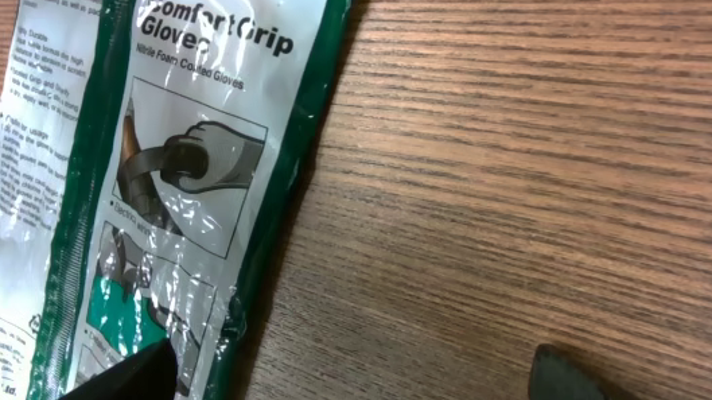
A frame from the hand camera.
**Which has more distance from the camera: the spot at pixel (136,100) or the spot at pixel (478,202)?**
The spot at pixel (136,100)

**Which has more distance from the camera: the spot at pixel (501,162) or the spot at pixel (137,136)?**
The spot at pixel (137,136)

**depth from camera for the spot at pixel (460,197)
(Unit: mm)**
103 mm

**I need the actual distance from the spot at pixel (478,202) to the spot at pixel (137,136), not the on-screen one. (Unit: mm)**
99 mm

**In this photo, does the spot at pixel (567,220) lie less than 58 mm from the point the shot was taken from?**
Nope

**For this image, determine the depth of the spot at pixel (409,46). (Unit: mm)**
108 mm

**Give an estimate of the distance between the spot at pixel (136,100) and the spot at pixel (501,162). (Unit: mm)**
104 mm

